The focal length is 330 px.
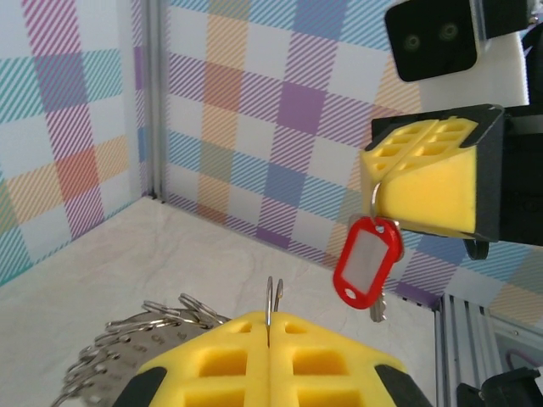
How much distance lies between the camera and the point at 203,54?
0.686 meters

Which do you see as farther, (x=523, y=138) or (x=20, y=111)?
(x=20, y=111)

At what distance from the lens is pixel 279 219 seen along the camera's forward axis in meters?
0.797

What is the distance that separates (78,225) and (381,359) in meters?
0.750

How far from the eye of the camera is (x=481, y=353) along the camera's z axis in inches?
23.11

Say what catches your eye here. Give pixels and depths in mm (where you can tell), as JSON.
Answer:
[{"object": "keyring", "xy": [140, 339]}, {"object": "red tag", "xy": [366, 259], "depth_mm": 139}, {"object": "silver key", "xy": [377, 305]}]

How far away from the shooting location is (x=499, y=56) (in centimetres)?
16.2

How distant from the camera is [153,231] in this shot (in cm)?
72.8

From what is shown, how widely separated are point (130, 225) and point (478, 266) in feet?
2.390

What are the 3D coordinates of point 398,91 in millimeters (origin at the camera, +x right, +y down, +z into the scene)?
(229, -198, 576)

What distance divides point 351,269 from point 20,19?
0.583m

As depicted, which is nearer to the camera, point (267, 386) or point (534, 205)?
point (267, 386)

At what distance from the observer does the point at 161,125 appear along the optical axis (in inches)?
31.09

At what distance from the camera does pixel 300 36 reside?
0.598m

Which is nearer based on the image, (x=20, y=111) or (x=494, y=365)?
(x=20, y=111)

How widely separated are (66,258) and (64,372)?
23.8cm

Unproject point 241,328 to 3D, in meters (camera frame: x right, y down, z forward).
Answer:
(-0.006, 0.030, 0.081)

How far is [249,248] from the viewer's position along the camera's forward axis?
734 millimetres
